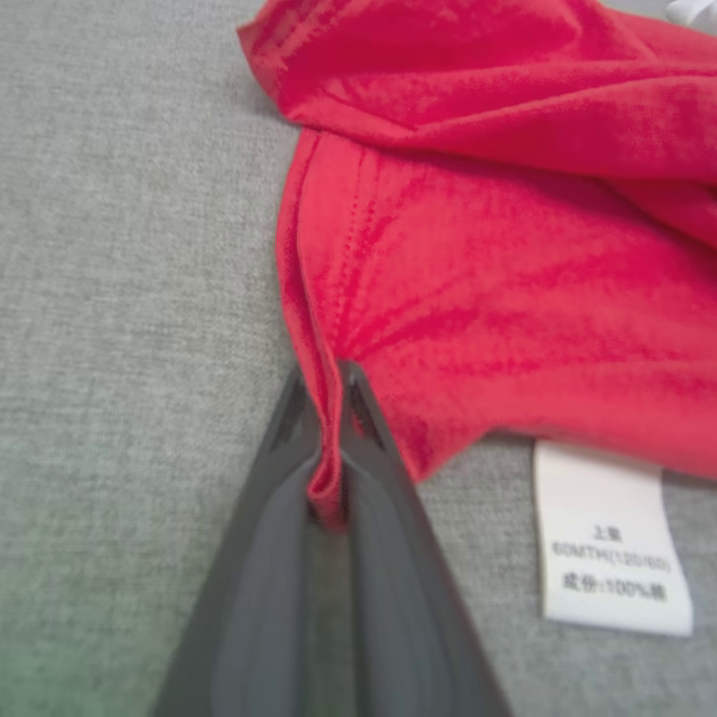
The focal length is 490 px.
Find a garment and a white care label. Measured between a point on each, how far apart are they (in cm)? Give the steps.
Garment: at (586, 260), depth ≈ 11.8 cm
White care label: at (616, 586), depth ≈ 8.5 cm
Difference in the image plane ≈ 6.4 cm
Depth difference = 11.8 − 8.5 = 3.3 cm
Distance = √(difference in the image plane² + depth difference²) = √(6.4² + 3.3²) = 7.2 cm
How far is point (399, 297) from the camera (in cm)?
10.8
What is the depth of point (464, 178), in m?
0.129
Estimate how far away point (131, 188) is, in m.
0.112
